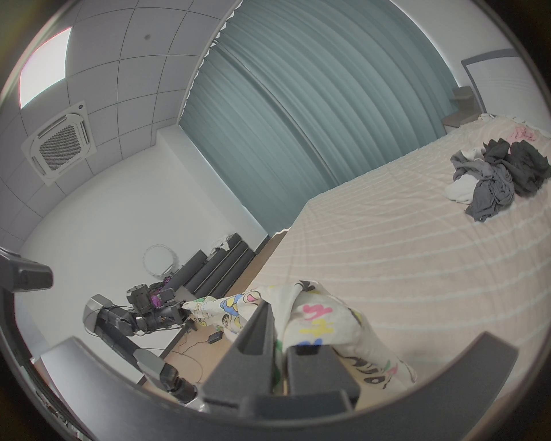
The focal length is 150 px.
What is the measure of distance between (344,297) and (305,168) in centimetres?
158.0

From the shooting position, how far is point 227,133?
1.951 m

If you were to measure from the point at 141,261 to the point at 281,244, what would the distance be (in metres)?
2.167

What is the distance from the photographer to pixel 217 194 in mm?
2491

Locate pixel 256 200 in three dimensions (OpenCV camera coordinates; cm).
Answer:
(-32.4, -34.0, 251.1)

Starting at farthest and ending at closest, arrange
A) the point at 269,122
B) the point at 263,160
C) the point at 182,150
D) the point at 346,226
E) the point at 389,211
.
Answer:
the point at 182,150 > the point at 263,160 > the point at 269,122 > the point at 346,226 > the point at 389,211

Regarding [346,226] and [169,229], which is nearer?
[346,226]

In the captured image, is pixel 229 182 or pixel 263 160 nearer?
pixel 263 160

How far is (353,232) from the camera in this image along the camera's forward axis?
701mm

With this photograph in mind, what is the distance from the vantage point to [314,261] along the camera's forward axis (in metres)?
0.728

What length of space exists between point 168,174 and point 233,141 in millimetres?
1396

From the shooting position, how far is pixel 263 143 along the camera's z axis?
5.915 ft

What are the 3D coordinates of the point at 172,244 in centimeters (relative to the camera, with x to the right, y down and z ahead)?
(-165.7, 38.0, 207.6)

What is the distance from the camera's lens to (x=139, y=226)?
5.941 feet

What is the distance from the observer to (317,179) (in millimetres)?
1742

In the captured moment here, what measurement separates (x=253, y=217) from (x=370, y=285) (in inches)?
100.34

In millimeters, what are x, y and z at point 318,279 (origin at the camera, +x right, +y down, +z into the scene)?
(187, 253, 597)

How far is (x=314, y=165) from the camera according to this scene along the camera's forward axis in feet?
5.422

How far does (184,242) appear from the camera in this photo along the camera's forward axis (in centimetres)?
220.6

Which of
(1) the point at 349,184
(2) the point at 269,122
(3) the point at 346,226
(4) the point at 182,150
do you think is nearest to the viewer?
(3) the point at 346,226

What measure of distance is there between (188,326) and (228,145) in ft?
9.133

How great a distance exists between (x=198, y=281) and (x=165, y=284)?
0.468 meters

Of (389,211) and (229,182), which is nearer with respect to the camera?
(389,211)
